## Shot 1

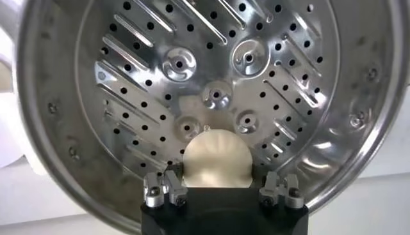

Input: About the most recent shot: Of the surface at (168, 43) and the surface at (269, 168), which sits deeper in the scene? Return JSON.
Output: {"answer": "surface at (269, 168)"}
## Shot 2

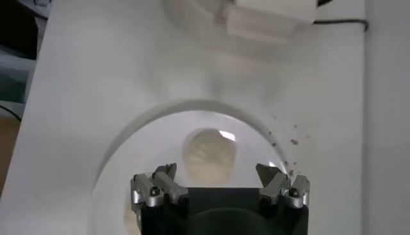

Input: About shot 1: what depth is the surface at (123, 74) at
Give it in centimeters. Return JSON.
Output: {"answer_cm": 21.1}
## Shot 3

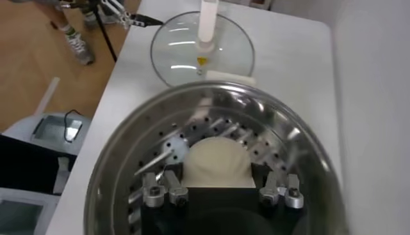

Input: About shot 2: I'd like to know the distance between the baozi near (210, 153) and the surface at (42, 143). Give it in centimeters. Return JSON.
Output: {"answer_cm": 25.1}
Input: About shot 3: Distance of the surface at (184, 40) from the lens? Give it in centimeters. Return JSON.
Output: {"answer_cm": 60.1}
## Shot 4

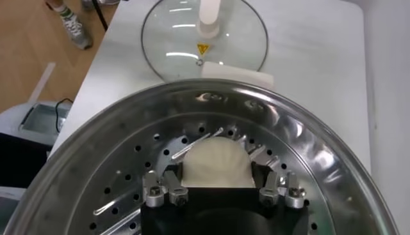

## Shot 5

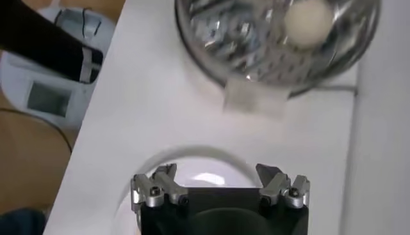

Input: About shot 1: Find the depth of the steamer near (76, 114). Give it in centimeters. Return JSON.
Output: {"answer_cm": 20.5}
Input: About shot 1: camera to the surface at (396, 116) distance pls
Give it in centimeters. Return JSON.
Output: {"answer_cm": 19.2}
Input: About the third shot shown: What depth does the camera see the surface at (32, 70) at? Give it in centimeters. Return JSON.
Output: {"answer_cm": 136.8}
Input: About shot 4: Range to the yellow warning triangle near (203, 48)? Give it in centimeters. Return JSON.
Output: {"answer_cm": 46.5}
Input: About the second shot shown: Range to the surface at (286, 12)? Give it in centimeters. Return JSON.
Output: {"answer_cm": 19.4}
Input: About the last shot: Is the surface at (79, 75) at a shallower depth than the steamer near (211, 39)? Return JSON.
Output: {"answer": false}
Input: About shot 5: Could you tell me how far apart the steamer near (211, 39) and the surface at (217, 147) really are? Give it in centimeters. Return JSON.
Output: {"answer_cm": 22.6}
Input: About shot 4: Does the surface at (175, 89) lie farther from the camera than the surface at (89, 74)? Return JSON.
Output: {"answer": false}
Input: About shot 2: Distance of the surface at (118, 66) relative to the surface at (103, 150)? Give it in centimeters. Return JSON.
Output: {"answer_cm": 13.8}
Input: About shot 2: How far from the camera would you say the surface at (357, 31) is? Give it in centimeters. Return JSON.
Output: {"answer_cm": 44.8}
